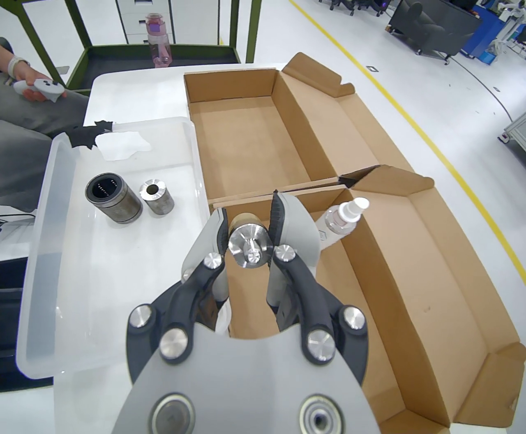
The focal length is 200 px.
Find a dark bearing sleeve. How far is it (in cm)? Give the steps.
Pixel: (112, 197)
Edges: (94, 178), (135, 219)
Size in pixels = sqrt((135 - 94)^2 + (219 - 178)^2) = 58 px
Actual size: about 8.2 cm
Distance from the camera = focal length * actual size / size in pixels = 200 * 8.2 / 58 = 28.3 cm
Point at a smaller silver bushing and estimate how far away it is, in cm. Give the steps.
Pixel: (156, 197)
Edges: (148, 180), (164, 214)
Size in pixels = sqrt((164 - 148)^2 + (214 - 180)^2) = 38 px
Actual size: about 5.9 cm
Distance from the camera = focal length * actual size / size in pixels = 200 * 5.9 / 38 = 31.1 cm
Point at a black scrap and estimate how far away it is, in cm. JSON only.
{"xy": [88, 134], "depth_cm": 27.4}
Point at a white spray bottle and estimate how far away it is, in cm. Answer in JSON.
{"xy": [343, 216], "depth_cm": 22.2}
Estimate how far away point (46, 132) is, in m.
0.519
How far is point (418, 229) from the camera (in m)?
0.346
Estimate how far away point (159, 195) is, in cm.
28.7
